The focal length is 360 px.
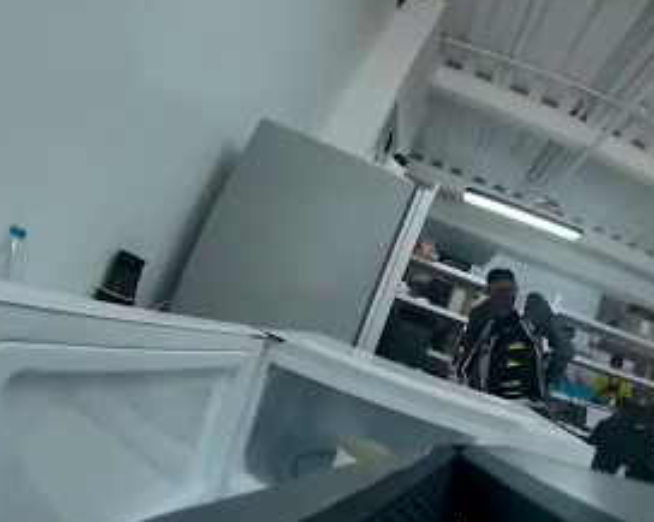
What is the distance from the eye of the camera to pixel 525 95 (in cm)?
205.2

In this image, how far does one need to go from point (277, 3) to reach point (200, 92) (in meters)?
0.363

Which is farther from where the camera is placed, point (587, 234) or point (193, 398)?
point (587, 234)

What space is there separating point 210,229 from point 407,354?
9.063 feet

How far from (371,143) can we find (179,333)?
147.7cm

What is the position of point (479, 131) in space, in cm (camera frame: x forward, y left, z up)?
(262.7, -114.6, 106.3)

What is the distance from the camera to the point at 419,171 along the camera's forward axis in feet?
11.879

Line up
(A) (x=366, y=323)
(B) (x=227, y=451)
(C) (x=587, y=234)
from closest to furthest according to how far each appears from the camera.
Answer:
(B) (x=227, y=451) → (A) (x=366, y=323) → (C) (x=587, y=234)

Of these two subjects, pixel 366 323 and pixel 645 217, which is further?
pixel 645 217

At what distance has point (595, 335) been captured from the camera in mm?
2653

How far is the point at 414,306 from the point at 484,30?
254.7 cm

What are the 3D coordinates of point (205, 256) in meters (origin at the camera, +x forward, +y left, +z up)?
(0.935, 0.297, 0.013)

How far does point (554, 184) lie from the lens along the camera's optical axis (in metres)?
2.599

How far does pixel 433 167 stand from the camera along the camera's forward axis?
3600mm

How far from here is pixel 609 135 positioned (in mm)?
1853

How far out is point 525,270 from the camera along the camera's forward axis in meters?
3.186

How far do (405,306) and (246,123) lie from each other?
9.408 ft

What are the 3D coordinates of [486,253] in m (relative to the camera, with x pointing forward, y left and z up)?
(3.424, -1.586, 0.086)

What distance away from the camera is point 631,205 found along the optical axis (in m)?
2.289

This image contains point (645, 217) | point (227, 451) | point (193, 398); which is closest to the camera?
point (193, 398)

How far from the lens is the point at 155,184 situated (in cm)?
86.7

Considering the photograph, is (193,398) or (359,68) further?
(359,68)

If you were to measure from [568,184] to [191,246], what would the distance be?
2.839 metres
